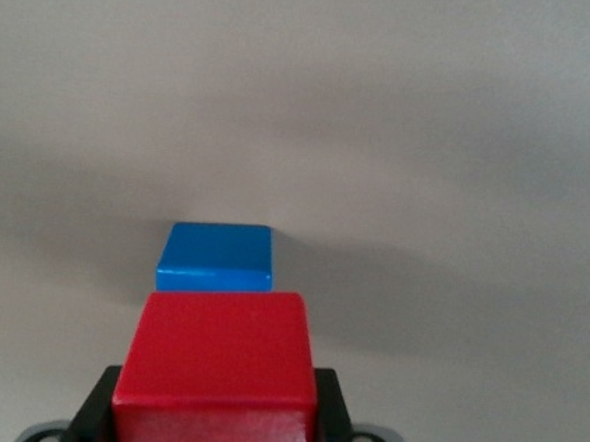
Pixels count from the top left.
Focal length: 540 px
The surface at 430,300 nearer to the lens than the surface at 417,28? no
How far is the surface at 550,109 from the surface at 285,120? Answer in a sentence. That's roughly 12 centimeters.
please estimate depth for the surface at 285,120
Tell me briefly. Around 25 centimeters.
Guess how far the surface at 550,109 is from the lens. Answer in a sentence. It's roughly 26 centimeters from the lens.
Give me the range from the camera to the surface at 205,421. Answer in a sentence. The depth is 14 centimeters.
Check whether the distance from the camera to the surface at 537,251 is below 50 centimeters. yes
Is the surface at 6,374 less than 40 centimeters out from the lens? yes
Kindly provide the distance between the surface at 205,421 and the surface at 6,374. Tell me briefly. Around 22 centimeters.
